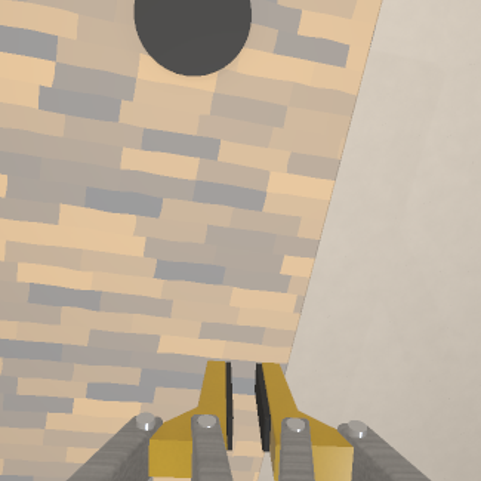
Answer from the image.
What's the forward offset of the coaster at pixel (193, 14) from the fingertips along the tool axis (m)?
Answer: About 0.265 metres.
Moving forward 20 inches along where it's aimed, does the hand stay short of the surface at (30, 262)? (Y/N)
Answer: N
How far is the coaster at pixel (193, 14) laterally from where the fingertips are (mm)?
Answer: I'd say 30 millimetres left.
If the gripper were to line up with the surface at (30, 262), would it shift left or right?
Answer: I'm going with left.
